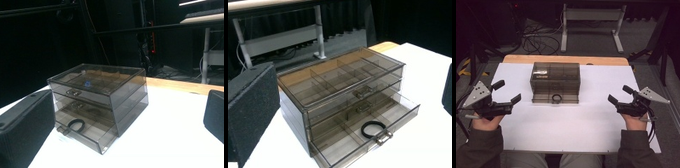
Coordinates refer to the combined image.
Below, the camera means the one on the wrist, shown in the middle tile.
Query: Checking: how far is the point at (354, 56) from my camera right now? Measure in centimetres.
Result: approx. 44.6 centimetres
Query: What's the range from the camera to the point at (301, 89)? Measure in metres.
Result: approx. 0.349 metres
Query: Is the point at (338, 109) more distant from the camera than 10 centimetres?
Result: yes
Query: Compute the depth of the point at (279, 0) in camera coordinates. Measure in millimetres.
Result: approx. 1215 millimetres
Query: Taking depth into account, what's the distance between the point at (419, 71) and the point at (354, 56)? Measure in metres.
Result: approx. 0.238 metres
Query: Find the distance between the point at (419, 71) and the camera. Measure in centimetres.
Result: approx. 55.7 centimetres
